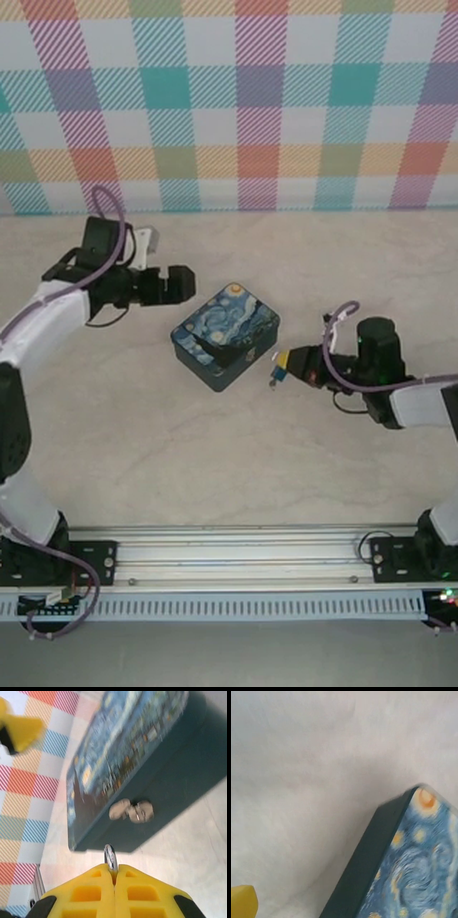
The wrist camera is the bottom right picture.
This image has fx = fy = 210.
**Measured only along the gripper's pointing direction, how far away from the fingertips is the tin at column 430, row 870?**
0.080 metres.

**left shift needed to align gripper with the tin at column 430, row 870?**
No.

